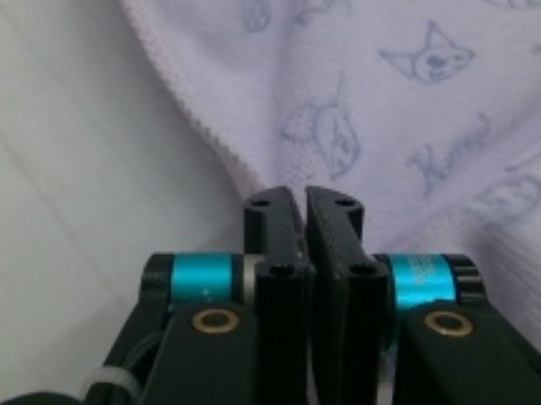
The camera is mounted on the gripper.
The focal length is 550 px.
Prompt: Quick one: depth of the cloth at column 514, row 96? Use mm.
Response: 167mm

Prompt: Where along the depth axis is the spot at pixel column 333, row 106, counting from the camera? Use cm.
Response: 13.4cm

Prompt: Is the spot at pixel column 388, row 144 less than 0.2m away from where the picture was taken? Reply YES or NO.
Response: YES

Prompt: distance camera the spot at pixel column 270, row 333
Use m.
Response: 0.078m

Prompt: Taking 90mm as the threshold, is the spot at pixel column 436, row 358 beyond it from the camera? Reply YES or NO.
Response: NO

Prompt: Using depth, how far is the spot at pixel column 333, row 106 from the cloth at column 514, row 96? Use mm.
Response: 67mm

